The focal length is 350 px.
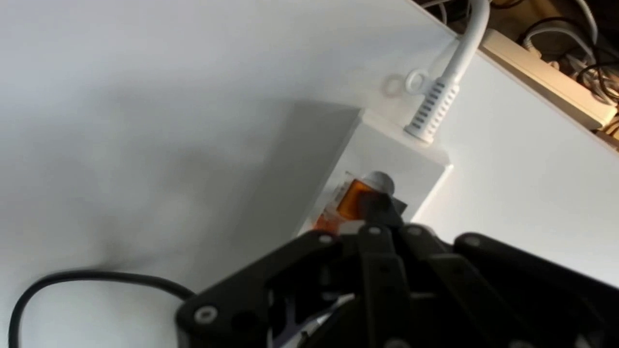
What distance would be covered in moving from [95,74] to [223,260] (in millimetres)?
152

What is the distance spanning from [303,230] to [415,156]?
6.7 centimetres

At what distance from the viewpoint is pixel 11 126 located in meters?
0.268

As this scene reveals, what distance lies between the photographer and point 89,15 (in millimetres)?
226

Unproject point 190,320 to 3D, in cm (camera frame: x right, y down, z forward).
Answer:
(-2.8, 3.4, 8.3)

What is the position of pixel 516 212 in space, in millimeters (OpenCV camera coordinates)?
(111, 20, 192)

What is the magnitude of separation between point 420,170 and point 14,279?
0.360 metres

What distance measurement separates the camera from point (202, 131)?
0.227m

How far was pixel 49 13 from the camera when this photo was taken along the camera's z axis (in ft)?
0.764

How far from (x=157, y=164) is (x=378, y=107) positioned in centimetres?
15.3

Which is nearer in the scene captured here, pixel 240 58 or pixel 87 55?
pixel 240 58

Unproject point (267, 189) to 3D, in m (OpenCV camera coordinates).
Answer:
(-0.028, 0.008, 0.227)

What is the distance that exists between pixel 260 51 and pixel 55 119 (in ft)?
0.544

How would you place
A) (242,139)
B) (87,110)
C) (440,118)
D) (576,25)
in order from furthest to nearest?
(576,25) > (87,110) > (242,139) > (440,118)

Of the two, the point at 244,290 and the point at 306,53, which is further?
the point at 306,53

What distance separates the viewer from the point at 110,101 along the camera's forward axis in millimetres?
239

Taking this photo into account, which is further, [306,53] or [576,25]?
[576,25]

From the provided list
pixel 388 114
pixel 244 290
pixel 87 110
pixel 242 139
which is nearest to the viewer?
pixel 244 290

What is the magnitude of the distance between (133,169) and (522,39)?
0.820 m

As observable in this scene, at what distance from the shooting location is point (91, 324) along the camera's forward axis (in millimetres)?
304

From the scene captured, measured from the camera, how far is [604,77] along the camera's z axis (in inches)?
29.03

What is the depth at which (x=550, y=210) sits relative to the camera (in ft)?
0.613

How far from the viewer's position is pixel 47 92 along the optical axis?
251 millimetres
